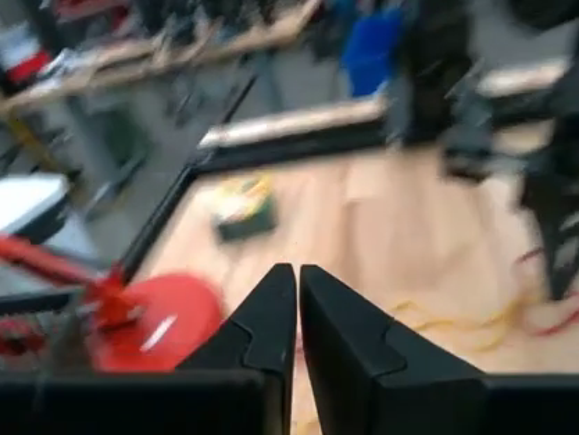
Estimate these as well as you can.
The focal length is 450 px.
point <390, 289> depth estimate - 41.3 centimetres
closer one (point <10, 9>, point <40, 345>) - point <40, 345>
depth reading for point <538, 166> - 29.9 centimetres
